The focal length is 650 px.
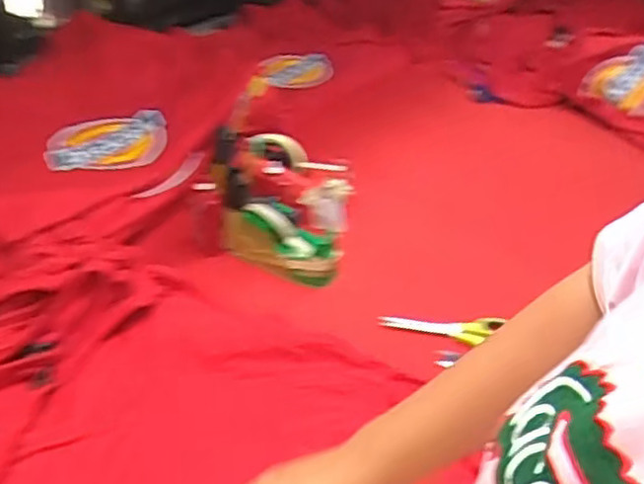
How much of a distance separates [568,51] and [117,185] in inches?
42.04

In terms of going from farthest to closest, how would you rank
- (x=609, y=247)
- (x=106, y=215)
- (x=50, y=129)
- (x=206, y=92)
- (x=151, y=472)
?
1. (x=206, y=92)
2. (x=50, y=129)
3. (x=106, y=215)
4. (x=151, y=472)
5. (x=609, y=247)

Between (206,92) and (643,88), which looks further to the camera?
(643,88)

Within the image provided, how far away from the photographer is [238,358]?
767mm

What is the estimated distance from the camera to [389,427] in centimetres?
50.9

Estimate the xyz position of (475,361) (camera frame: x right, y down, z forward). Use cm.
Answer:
(11.9, 9.2, 51.4)

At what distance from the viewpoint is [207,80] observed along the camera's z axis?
4.008ft

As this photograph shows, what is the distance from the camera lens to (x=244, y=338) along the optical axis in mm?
790

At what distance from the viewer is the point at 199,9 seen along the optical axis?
224.1cm

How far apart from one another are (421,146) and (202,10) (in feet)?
3.992

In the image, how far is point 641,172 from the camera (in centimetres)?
140.6

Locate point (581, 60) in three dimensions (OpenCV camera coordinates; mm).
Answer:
(566, -396, 1463)

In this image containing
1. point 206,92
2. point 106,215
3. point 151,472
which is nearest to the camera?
point 151,472

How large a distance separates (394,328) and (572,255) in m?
0.683

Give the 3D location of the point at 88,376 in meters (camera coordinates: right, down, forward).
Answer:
(-0.260, 0.150, 0.707)

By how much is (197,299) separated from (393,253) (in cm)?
59.4

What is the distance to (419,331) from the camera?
2.833 ft

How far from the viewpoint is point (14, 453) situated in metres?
0.623

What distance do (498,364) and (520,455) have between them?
19.8 cm

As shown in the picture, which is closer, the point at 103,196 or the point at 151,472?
the point at 151,472

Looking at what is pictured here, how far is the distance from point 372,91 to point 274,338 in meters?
0.788

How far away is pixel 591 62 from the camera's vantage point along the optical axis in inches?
57.38

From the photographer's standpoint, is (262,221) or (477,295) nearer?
(262,221)
